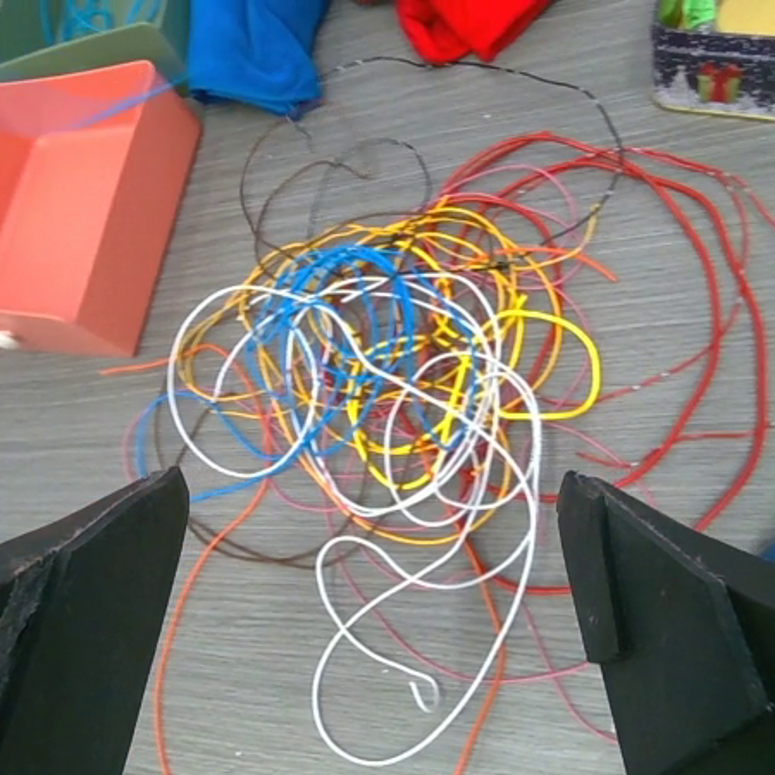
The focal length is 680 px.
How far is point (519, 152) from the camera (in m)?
0.399
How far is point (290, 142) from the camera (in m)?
0.467
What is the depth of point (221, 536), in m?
0.394
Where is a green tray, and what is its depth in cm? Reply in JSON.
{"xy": [143, 42], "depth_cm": 47.0}
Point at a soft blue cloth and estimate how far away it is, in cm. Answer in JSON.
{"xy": [250, 52], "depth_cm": 45.0}
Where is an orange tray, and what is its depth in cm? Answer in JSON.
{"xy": [47, 228], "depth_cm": 53.2}
